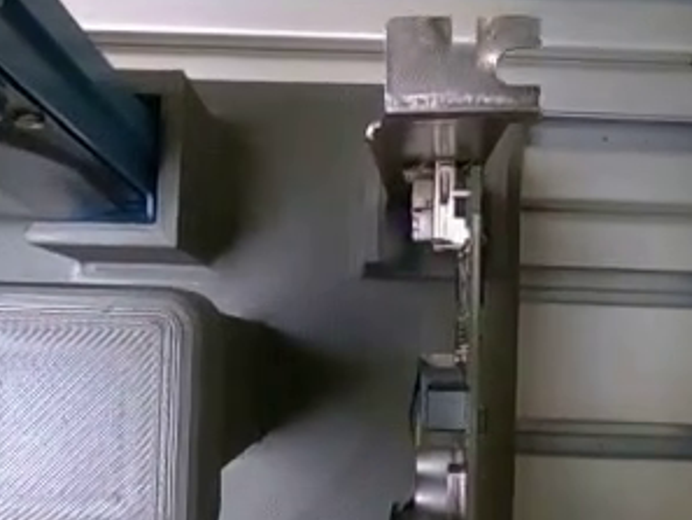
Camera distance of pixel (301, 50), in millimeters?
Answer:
about 242mm
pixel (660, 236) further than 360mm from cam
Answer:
no
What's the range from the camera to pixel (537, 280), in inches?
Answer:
about 9.2in
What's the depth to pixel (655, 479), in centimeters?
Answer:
about 22.7cm
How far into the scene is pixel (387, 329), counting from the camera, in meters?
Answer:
about 0.227m
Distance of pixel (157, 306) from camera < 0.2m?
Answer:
yes
